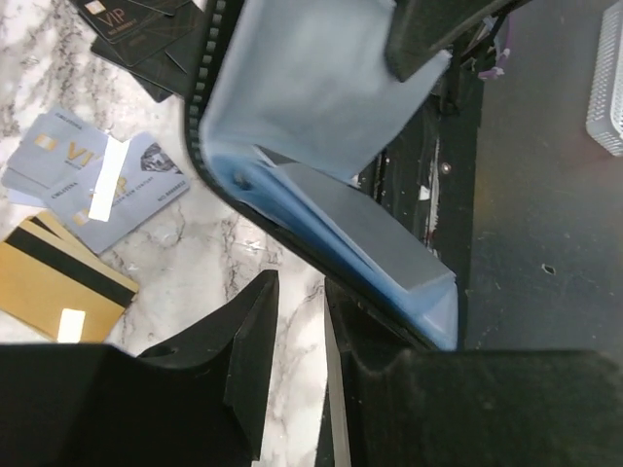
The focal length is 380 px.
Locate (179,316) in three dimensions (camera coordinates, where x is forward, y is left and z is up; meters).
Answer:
(0.287, 0.102, -0.059)

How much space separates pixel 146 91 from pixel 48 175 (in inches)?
3.83

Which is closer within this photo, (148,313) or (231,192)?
(231,192)

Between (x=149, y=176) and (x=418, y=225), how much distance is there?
0.859ft

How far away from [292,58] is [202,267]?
0.736ft

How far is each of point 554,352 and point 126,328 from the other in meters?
0.289

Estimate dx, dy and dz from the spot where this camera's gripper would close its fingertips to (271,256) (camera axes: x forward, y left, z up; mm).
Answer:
(177, 30, 3)

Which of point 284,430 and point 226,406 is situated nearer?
point 226,406

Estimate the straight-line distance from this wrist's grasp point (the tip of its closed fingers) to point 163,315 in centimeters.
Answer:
17.5

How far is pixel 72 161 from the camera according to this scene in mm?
268

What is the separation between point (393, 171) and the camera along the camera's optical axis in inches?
15.68

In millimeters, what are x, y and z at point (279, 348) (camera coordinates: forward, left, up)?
(317, 29, -92)

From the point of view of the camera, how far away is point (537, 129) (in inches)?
19.92

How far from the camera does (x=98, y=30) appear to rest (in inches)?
11.40

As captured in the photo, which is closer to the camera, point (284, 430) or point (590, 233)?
point (284, 430)

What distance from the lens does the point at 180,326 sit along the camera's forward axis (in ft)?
0.941

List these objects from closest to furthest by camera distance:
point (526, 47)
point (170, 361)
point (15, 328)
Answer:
1. point (170, 361)
2. point (15, 328)
3. point (526, 47)

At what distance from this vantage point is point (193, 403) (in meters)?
0.053

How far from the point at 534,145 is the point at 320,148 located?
46.8 centimetres

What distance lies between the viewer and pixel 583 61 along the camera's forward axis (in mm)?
575

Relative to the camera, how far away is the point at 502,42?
49.2 centimetres

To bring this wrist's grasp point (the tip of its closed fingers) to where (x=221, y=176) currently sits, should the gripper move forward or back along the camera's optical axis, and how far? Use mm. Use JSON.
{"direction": "back", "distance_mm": 59}

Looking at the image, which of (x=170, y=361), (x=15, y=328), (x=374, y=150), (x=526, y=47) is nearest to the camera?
(x=170, y=361)

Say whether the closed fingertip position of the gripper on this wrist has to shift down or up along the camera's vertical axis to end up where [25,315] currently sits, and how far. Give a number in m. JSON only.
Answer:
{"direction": "down", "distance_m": 0.031}

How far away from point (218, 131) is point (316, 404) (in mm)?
286

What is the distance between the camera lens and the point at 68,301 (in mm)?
254

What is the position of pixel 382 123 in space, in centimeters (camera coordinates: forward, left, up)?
(15.1, -2.7, 4.6)
